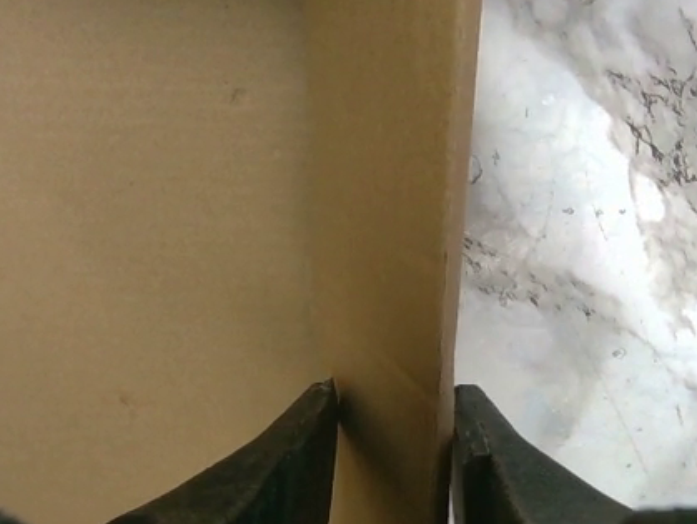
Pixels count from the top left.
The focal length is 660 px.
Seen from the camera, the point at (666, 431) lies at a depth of 17.9 cm.
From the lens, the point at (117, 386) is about 17.0 cm away.
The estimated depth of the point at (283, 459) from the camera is 9.7 cm.
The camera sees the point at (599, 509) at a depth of 7.2 cm.
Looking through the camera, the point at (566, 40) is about 15.1 cm away.
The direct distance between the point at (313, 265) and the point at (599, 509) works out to 10.1 cm.
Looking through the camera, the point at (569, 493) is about 7.9 cm away.
